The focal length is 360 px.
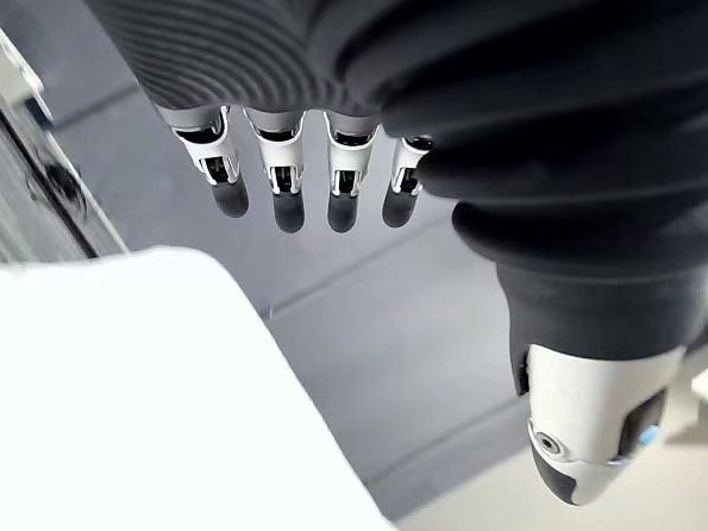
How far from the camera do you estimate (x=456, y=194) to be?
71 millimetres

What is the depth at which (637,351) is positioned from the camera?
3.02 inches

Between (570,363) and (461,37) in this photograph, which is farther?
(570,363)

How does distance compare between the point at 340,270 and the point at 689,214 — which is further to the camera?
the point at 340,270

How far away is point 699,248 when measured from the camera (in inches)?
2.35

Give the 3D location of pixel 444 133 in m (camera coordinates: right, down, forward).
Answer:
(0.016, -0.024, 0.065)

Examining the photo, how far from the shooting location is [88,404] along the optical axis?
179 mm

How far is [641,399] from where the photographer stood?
86 mm

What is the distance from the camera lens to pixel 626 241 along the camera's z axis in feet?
0.200

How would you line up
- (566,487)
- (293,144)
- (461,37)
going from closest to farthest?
1. (461,37)
2. (566,487)
3. (293,144)

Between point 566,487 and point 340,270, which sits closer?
point 566,487

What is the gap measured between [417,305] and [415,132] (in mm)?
1239

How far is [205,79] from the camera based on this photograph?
94 mm

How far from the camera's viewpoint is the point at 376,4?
5.6cm

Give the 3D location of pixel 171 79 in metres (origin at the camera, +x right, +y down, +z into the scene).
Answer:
(-0.048, -0.049, 0.097)

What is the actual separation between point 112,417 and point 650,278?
22.4 centimetres

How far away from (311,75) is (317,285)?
1.172 m

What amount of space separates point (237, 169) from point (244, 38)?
0.089 meters

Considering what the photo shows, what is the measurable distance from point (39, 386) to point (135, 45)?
0.571 ft

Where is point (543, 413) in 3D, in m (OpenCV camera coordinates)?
(0.055, 0.043, 0.103)

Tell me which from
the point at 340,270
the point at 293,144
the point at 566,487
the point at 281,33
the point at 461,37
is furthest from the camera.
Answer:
the point at 340,270

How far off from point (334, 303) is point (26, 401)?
3.590ft

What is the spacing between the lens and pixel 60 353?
191 mm
